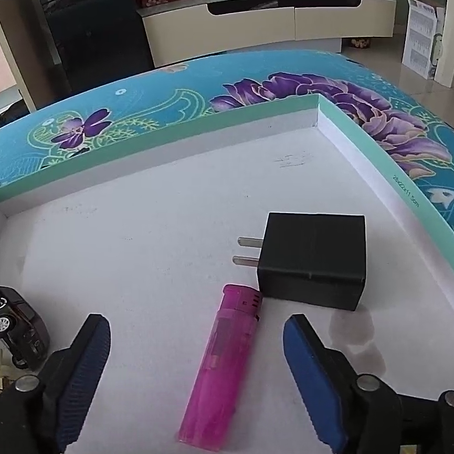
Input: Looking at the picture, what's the actual width of the black charger in cm? Number only.
Output: 4.3
Input: Depth reading at the pink lighter in cm? Number only.
Output: 13.3
